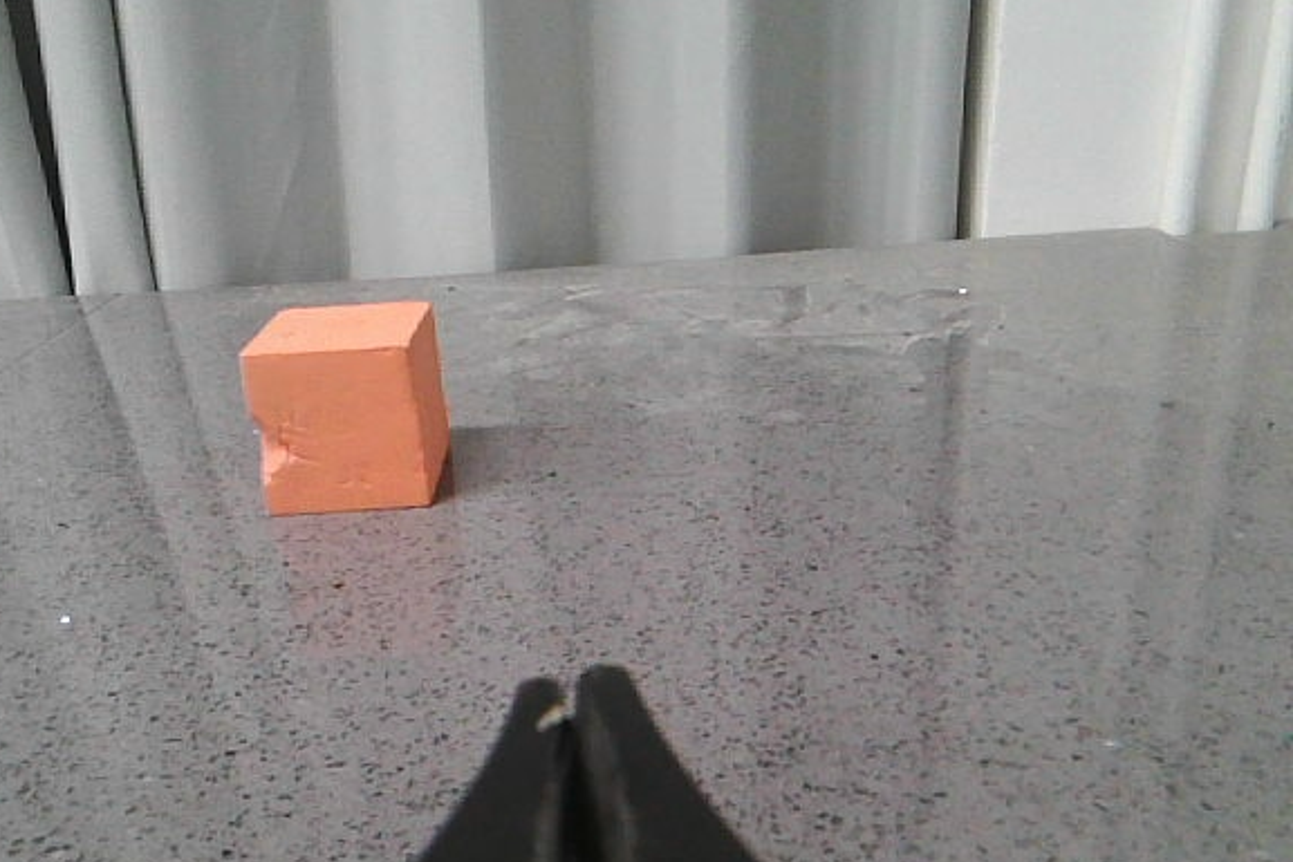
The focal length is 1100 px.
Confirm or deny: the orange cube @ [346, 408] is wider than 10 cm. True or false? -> false
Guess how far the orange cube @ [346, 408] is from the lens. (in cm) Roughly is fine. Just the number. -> 38
